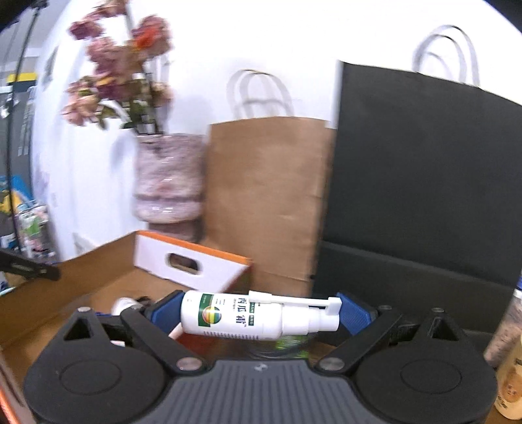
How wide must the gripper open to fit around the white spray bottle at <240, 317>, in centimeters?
2.7 centimeters

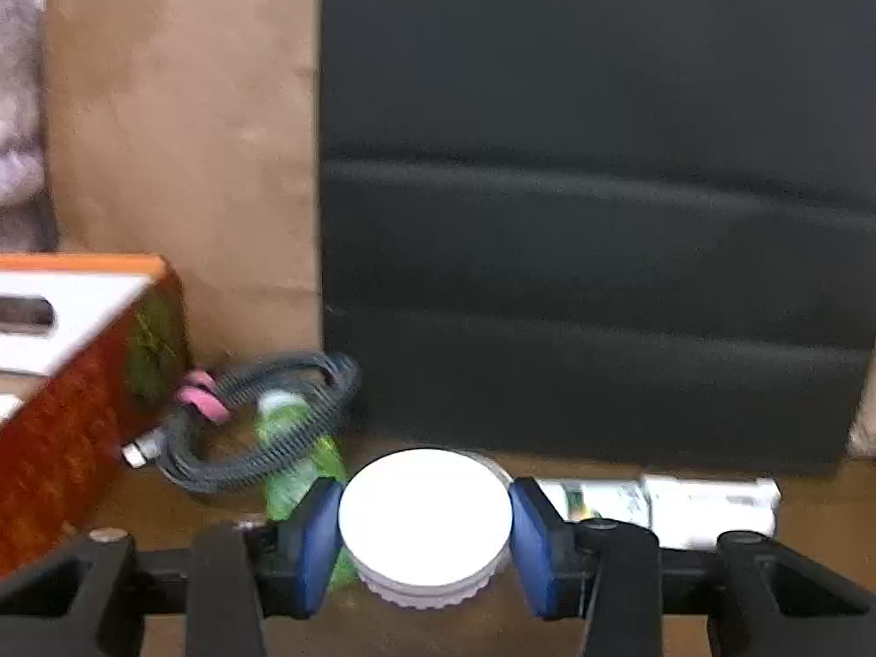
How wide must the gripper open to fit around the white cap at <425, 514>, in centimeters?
3.0 centimeters

